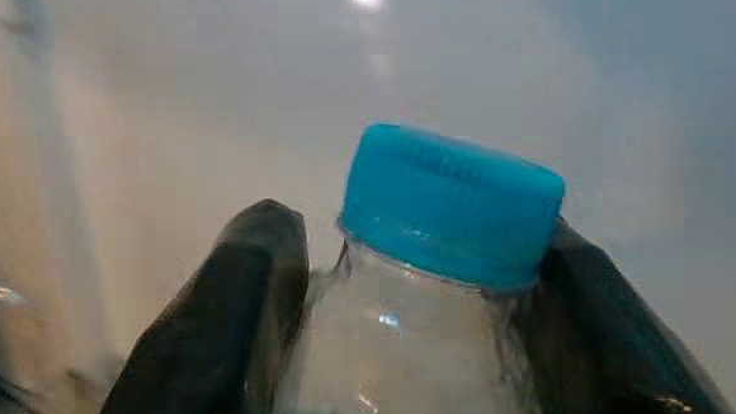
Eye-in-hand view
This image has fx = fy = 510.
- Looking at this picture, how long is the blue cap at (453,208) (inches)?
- 1.2 inches
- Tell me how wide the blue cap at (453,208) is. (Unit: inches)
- 0.7 inches
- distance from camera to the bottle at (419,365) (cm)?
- 7.5 centimetres
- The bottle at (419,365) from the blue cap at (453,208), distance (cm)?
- 2.4 centimetres
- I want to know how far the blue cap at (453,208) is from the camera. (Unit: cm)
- 7.1 centimetres
